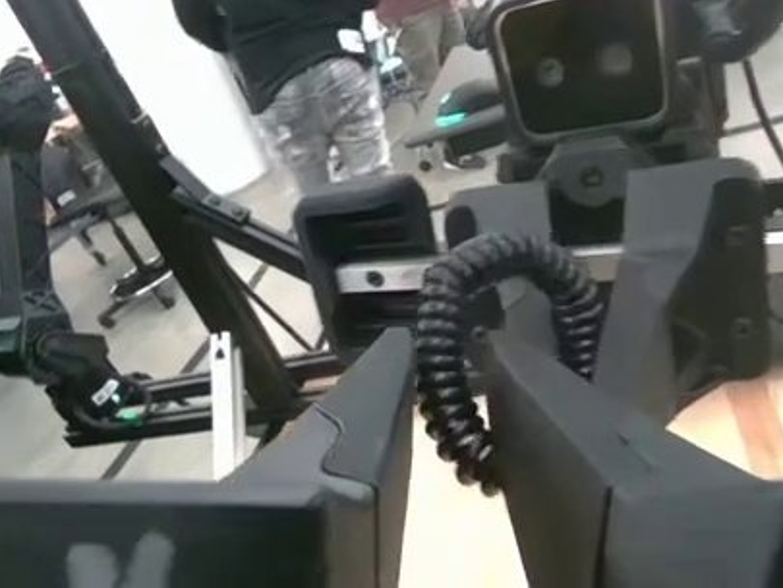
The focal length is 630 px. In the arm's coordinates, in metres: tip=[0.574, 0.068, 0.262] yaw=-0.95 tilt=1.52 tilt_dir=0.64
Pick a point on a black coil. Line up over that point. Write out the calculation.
Black coil: at (495, 258)
Where the gripper would land: (449, 349)
Offset right in the image ≈ 0.012 m
Offset up in the image ≈ 0.016 m
Image right, in the arm's axes = (cos(yaw), sin(yaw)) = (cos(-0.95), sin(-0.95)) = (0.582, -0.813)
Image up, in the arm's axes = (-sin(yaw), cos(yaw)) = (0.813, 0.582)
Move = offset right × image right + offset up × image up = 0.012 × (0.582, -0.813) + 0.016 × (0.813, 0.582) = (0.020, 0.000) m
New position = tip + move = (0.574, 0.068) + (0.020, 0.000) = (0.594, 0.068) m
Distance to move = √(0.020² + 0.000²) = 0.02000 m
Lined up before moving (within 0.02 m)? 0.02000 ≥ 0.02, so no
